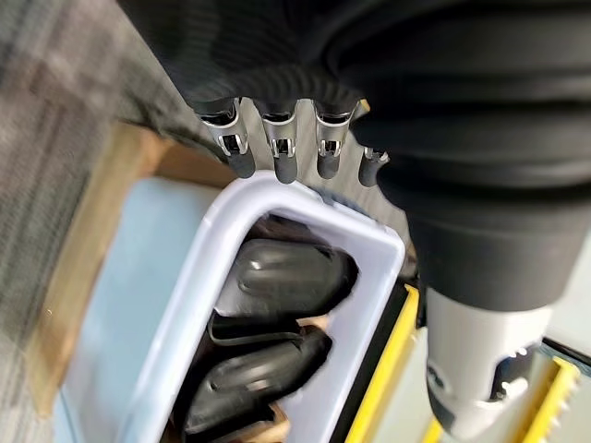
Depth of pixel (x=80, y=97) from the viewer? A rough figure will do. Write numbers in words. forty-eight centimetres
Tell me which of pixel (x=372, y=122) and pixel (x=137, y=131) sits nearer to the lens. pixel (x=372, y=122)
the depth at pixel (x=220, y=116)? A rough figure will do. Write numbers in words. twelve centimetres
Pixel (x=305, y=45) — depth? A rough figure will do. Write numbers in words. six centimetres
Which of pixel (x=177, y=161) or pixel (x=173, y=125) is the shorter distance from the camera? pixel (x=177, y=161)
